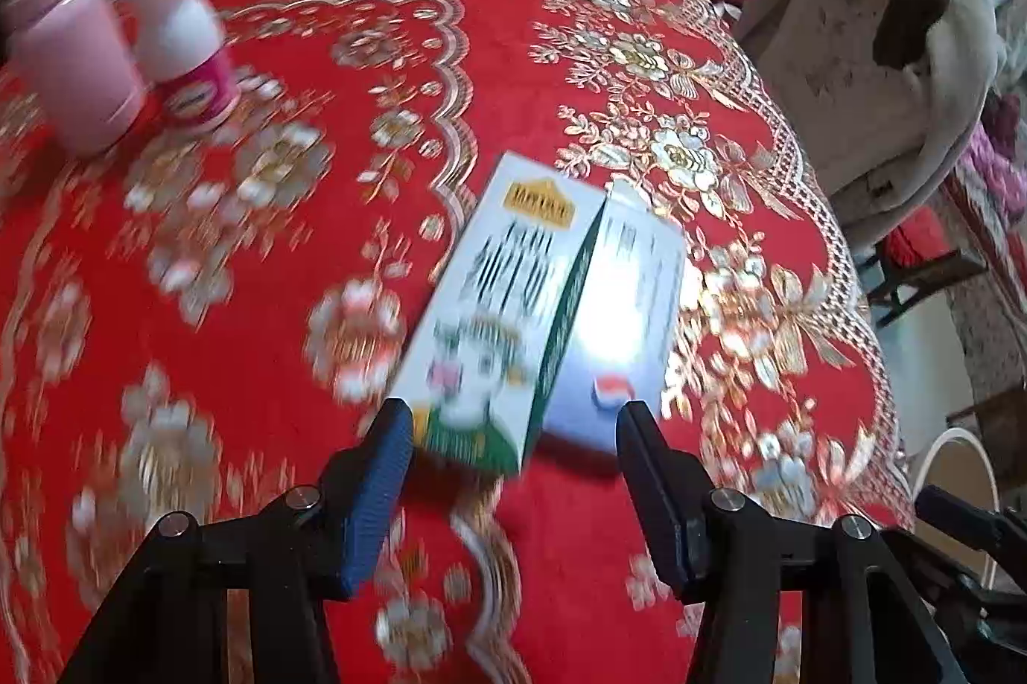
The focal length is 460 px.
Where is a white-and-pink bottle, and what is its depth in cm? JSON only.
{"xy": [181, 38], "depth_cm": 15.3}
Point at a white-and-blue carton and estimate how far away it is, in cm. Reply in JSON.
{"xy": [616, 321], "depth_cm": 17.8}
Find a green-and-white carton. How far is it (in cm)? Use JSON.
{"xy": [497, 307], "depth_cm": 15.1}
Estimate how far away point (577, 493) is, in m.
0.17
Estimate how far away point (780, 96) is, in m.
0.73
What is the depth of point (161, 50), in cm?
15.1
